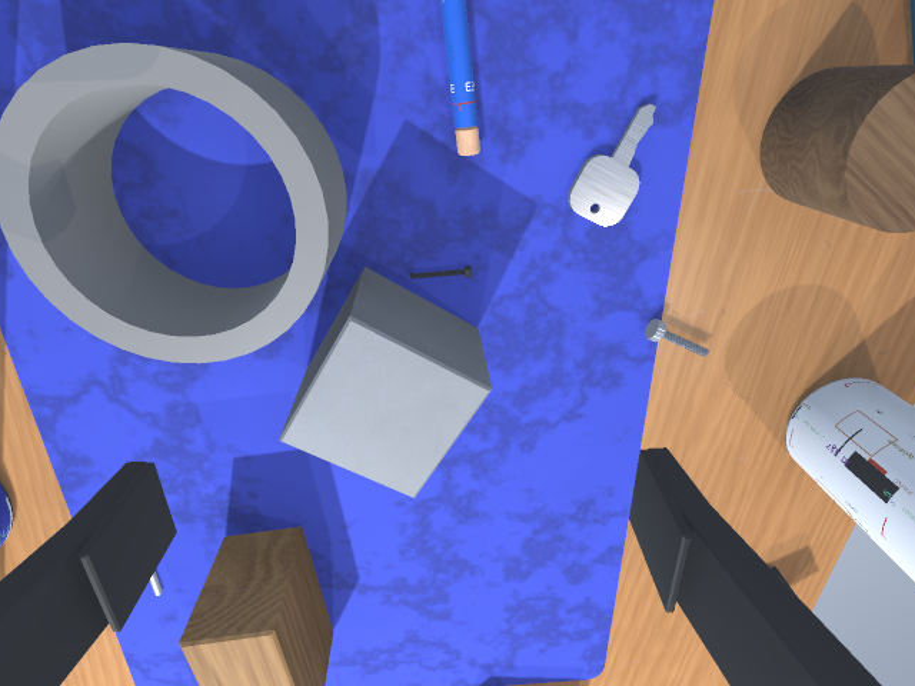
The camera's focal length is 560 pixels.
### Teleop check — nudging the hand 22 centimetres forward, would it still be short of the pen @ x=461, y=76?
no

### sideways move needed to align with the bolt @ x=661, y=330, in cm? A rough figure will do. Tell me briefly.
Roughly 10 centimetres right for the bolt @ x=661, y=330.

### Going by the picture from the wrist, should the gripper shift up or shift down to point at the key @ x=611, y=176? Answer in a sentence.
Move the hand up.

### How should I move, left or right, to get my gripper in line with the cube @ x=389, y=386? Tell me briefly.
Left, that's it.

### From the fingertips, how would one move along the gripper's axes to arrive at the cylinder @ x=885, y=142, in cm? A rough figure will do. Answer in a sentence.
Go 15 centimetres right, 5 centimetres up and 9 centimetres forward.

